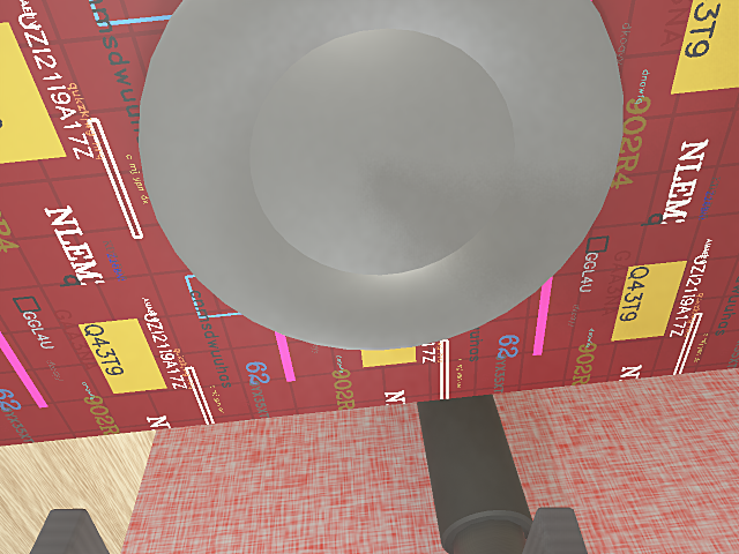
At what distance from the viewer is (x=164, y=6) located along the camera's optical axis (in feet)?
0.867

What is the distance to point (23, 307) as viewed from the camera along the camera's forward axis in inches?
14.26

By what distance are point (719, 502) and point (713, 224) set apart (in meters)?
0.480

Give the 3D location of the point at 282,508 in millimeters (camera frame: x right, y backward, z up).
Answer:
(-110, -714, -293)

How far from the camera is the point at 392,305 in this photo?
368mm

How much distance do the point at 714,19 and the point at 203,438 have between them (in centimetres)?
76.2

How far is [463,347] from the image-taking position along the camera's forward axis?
41.0cm

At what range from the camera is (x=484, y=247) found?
35.0 centimetres

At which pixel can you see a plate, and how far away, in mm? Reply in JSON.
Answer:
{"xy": [379, 157], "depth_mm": 313}

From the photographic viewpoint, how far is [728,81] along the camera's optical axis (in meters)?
0.304

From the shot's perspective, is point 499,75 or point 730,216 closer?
point 499,75

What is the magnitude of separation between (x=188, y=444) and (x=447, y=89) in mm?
682

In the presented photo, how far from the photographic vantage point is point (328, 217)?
1.093ft

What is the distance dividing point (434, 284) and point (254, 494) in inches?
19.70

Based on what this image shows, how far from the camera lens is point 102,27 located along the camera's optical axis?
268 mm

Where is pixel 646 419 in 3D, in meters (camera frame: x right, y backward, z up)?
(0.381, -0.777, -0.196)

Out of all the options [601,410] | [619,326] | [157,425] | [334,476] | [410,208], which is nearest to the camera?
[410,208]

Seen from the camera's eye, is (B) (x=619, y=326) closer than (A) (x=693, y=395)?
Yes
